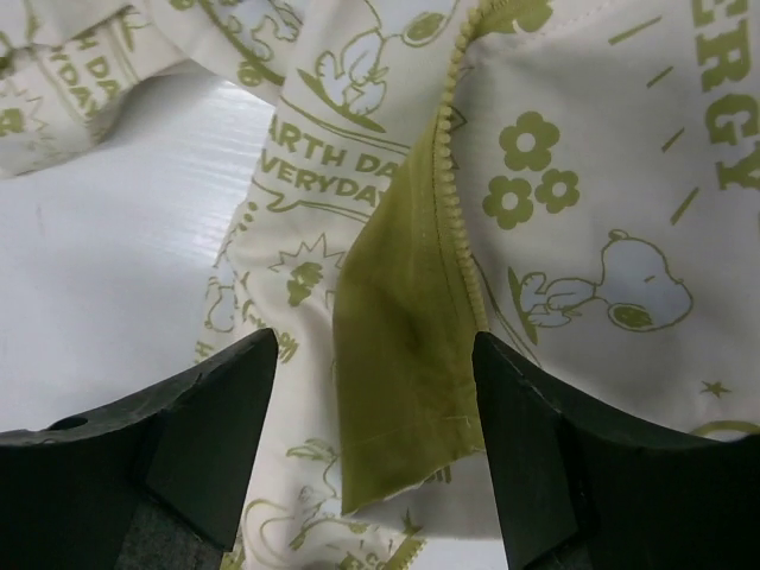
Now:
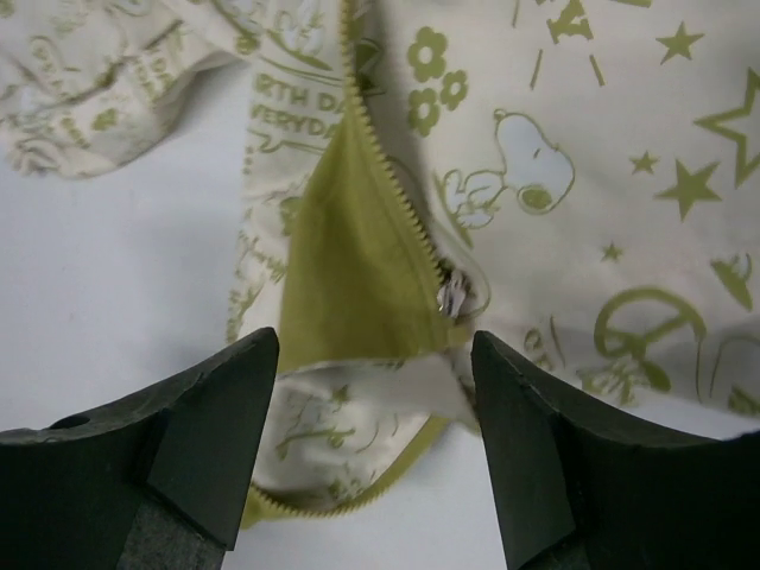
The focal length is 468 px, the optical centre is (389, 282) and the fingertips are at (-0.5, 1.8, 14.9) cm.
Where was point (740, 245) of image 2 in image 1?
out of view
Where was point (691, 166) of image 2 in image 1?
out of view
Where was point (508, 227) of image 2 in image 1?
[588, 333]
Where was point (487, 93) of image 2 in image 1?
[606, 208]
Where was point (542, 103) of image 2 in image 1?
[679, 240]
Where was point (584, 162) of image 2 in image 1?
[710, 303]
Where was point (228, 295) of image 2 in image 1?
[194, 346]
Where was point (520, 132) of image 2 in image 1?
[638, 257]
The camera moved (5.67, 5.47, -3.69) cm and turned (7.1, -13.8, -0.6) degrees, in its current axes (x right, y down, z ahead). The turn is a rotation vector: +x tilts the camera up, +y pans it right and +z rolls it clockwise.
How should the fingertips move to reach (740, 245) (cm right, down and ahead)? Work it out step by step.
In image 1: out of view, so can't triangulate
Depth ≈ 14.1 cm
Right of the camera = (x - centre x) * depth / focal length = (740 - 389) * 14.1 / 468 = 10.6 cm
Down from the camera = (y - centre y) * depth / focal length = (245 - 282) * 14.1 / 468 = -1.1 cm
From the fingertips = (right, down, depth) - fingertips = (10.6, -1.1, 14.1) - (-0.5, 1.8, 14.9) = (11.1, -2.9, -0.8) cm
Between the fingers? no
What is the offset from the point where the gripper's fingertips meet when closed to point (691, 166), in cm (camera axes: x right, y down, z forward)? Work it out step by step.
In image 1: out of view, so can't triangulate
Depth ≈ 13.6 cm
Right of the camera = (x - centre x) * depth / focal length = (691 - 389) * 13.6 / 468 = 8.8 cm
Down from the camera = (y - centre y) * depth / focal length = (166 - 282) * 13.6 / 468 = -3.4 cm
From the fingertips = (right, down, depth) - fingertips = (8.8, -3.4, 13.6) - (-0.5, 1.8, 14.9) = (9.3, -5.2, -1.3) cm
Between the fingers? no
